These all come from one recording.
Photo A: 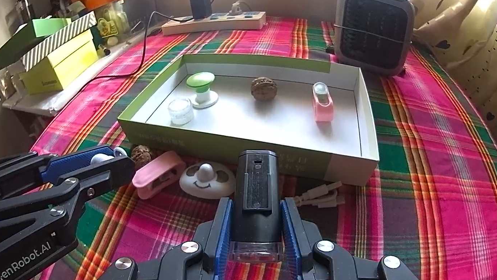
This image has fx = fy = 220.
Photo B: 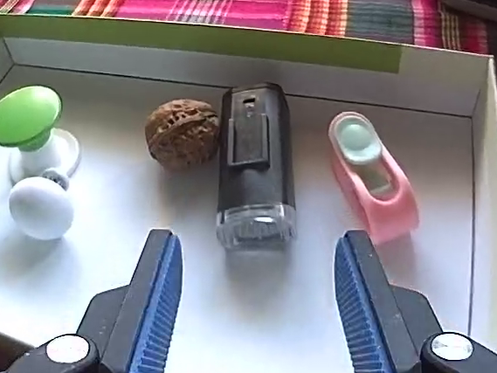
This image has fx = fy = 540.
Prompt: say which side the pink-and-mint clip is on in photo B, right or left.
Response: right

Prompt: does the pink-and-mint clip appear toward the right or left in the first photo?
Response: left

